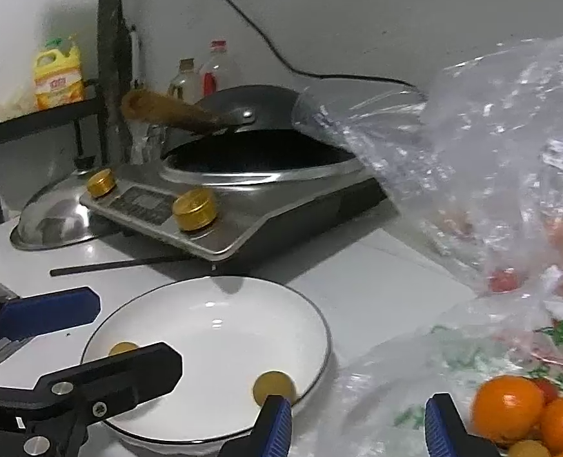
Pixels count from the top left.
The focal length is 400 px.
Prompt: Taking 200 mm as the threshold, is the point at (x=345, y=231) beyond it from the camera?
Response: Yes.

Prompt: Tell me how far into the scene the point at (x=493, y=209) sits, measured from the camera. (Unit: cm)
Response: Its depth is about 34.4 cm.

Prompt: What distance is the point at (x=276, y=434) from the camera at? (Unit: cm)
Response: It's 9.5 cm away.

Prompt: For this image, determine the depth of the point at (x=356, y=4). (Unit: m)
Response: 0.661 m from the camera.

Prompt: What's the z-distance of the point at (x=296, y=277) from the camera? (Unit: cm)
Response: That's 40.1 cm.

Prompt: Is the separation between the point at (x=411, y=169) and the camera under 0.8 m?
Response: Yes.

